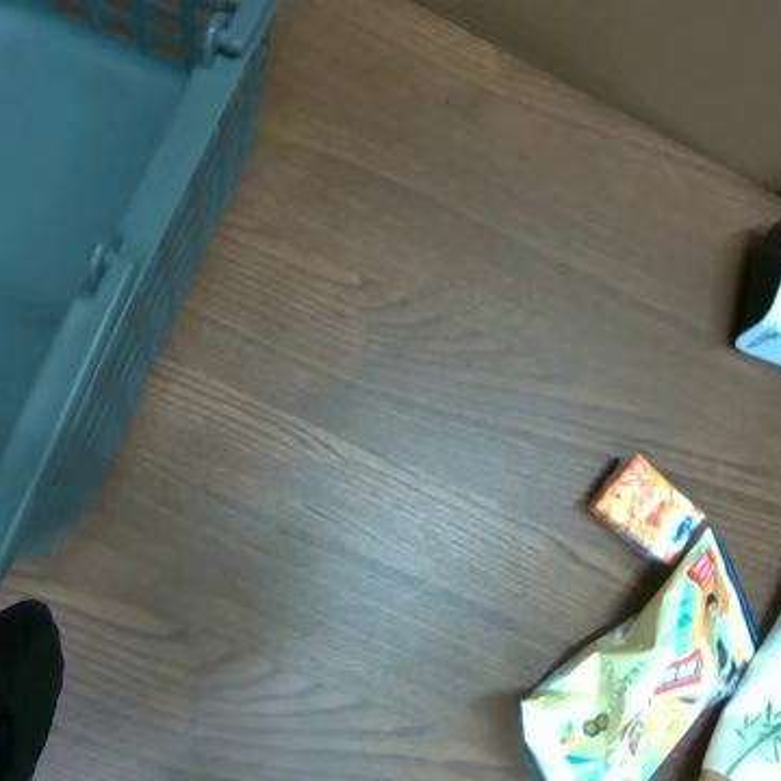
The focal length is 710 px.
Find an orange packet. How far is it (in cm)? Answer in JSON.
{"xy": [643, 506], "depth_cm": 52.8}
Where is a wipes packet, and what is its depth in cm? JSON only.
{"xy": [758, 747], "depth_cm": 51.1}
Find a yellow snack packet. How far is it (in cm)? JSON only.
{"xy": [619, 703], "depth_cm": 47.6}
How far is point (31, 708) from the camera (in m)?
0.084
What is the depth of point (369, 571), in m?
0.504
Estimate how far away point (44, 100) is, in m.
0.498
